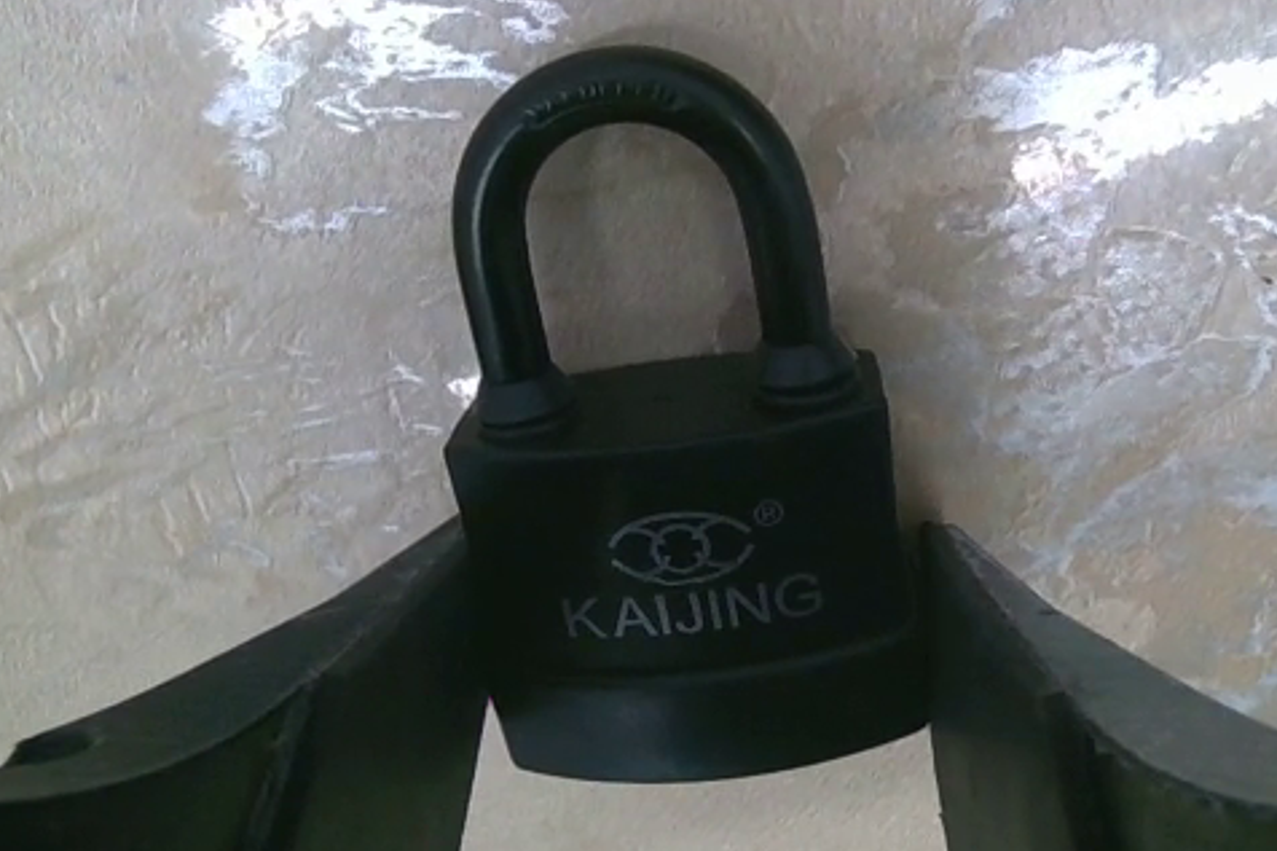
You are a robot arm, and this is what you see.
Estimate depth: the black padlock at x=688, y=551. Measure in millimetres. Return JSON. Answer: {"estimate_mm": 120}
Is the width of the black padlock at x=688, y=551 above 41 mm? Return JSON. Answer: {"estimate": true}
